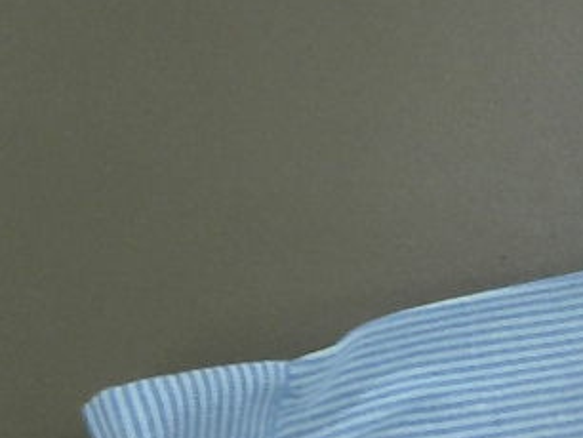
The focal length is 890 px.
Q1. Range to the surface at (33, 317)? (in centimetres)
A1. around 17.9 centimetres

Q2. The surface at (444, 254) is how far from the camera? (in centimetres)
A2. around 21.2 centimetres

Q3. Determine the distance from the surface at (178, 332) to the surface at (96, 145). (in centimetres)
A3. around 4.6 centimetres

